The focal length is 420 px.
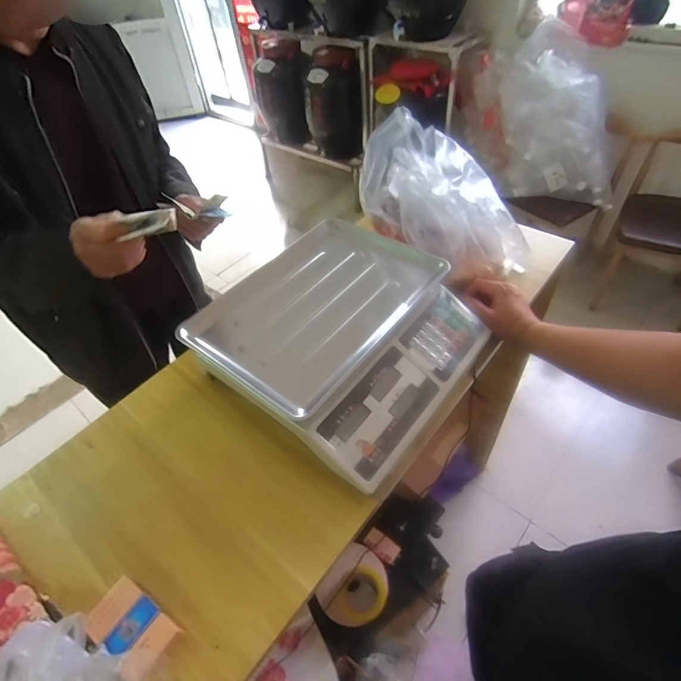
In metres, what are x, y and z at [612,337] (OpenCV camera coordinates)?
(0.327, -0.003, 0.505)

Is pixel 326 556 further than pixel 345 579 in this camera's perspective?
No

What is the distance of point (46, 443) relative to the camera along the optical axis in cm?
169.6

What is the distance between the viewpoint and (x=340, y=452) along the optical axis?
1.615 feet

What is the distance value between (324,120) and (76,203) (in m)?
2.024

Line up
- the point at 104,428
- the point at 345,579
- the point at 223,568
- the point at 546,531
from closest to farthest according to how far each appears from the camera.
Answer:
the point at 223,568
the point at 104,428
the point at 345,579
the point at 546,531

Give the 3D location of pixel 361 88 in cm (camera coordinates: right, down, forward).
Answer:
(11.3, -135.4, 225.6)

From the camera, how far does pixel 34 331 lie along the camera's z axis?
32.41 inches

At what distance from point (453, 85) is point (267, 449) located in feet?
6.794

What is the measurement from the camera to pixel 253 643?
0.425m

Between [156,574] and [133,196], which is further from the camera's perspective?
[133,196]

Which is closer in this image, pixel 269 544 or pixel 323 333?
pixel 269 544

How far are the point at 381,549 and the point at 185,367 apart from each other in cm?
73.7

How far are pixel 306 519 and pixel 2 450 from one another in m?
1.660

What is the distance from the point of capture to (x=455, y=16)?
194.8 cm

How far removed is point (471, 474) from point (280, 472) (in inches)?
43.84

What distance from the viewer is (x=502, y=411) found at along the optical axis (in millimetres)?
1275

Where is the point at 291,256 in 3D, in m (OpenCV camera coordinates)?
(-0.082, -0.141, 0.702)

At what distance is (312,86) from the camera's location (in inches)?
91.57

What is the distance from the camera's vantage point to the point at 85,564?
0.488 meters

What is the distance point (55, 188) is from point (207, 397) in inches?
16.95

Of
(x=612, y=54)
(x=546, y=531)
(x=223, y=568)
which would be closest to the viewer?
(x=223, y=568)

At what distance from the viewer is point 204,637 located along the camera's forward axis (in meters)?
0.429
